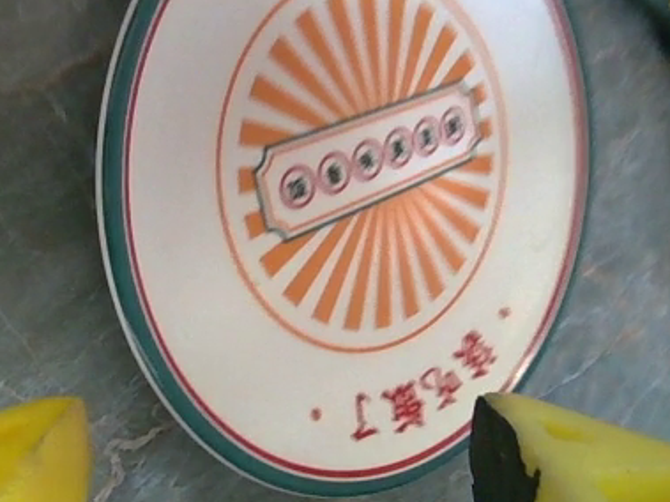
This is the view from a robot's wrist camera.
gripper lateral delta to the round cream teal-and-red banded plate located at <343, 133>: 2 cm right
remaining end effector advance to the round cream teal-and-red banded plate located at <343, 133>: 11 cm
